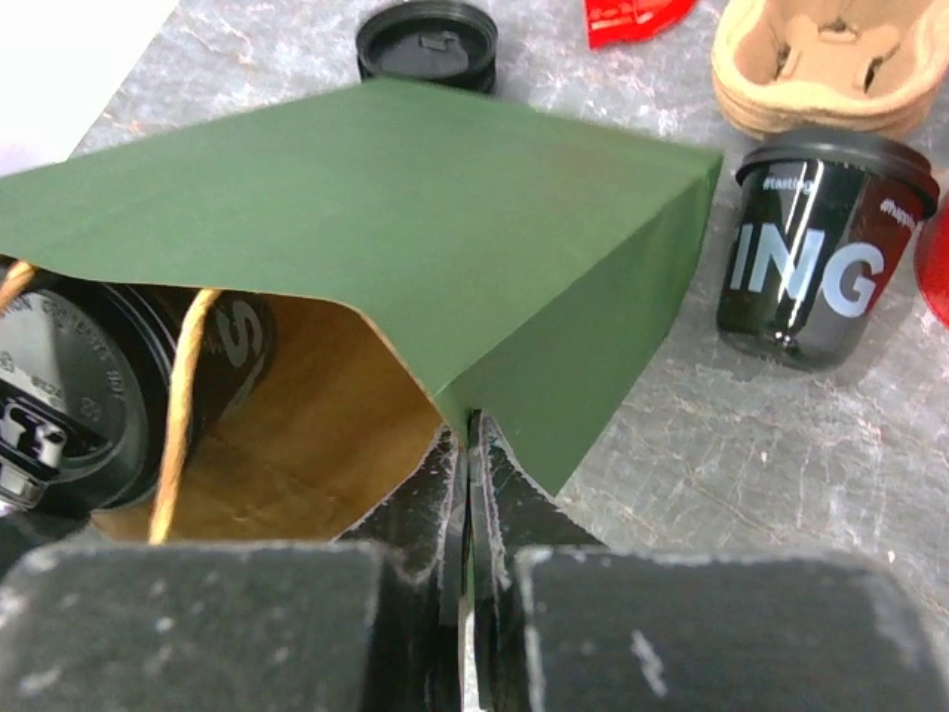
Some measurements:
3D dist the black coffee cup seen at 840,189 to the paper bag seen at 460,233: 19.6 cm
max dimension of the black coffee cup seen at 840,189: 10.7 cm
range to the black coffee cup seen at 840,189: 28.5 cm
